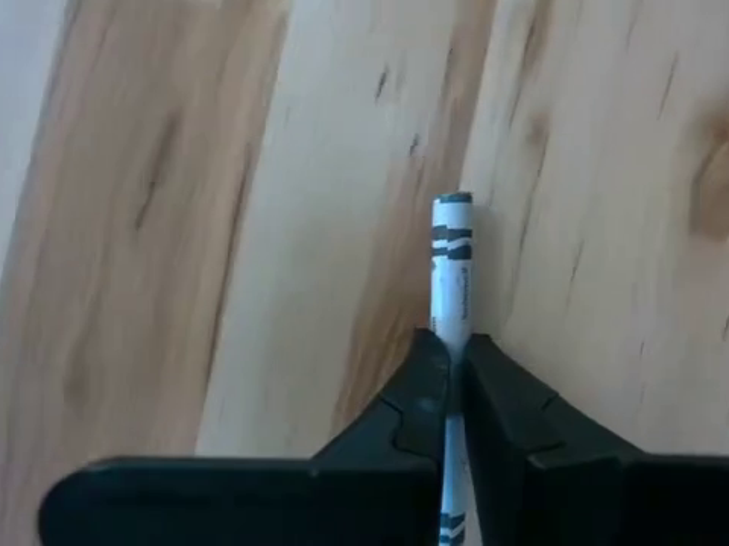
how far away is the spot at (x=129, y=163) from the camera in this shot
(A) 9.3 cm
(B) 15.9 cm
A
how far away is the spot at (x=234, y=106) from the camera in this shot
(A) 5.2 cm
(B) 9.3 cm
B
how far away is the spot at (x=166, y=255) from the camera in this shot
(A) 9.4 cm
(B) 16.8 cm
A
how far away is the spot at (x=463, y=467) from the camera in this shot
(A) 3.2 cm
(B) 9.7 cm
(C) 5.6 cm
B
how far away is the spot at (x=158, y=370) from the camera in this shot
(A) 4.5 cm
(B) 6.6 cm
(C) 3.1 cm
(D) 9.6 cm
D
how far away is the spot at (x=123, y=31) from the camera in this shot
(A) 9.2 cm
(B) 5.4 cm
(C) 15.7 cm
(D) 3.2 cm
A
